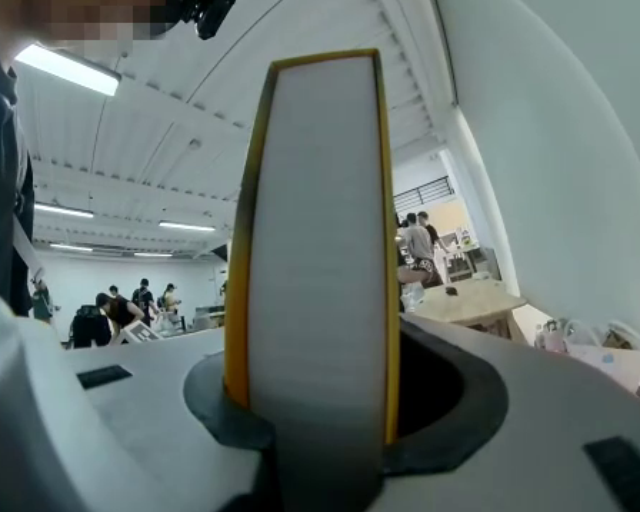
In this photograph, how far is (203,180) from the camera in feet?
10.121

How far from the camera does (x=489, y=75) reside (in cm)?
66.0

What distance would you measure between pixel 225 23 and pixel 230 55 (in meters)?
0.271

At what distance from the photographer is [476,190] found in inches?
65.23

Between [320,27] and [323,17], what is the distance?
0.275 feet

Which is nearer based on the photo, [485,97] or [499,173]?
[485,97]

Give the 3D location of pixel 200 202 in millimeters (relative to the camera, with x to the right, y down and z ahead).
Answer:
(-2208, -899, 3702)

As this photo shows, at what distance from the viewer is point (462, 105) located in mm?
1427

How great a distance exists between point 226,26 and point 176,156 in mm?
1836

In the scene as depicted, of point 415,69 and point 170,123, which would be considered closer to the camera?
point 415,69

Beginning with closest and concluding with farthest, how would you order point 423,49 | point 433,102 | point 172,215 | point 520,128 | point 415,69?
point 520,128, point 423,49, point 415,69, point 433,102, point 172,215

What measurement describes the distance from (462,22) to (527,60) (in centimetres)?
57.5

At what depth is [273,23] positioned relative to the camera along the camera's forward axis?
0.974m

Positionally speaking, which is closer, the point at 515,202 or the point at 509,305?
the point at 509,305

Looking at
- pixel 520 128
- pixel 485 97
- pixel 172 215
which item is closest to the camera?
pixel 520 128

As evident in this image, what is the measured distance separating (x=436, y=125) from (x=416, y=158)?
68.8cm

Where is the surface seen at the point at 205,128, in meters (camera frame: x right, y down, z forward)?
(-1.210, -1.230, 1.848)

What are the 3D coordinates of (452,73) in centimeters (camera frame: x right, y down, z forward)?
(108.3, -146.5, 118.6)

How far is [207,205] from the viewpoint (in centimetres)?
391.6

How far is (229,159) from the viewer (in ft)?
8.649

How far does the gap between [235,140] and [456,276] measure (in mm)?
3564

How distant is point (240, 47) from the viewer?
1129mm

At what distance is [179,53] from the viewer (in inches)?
41.60
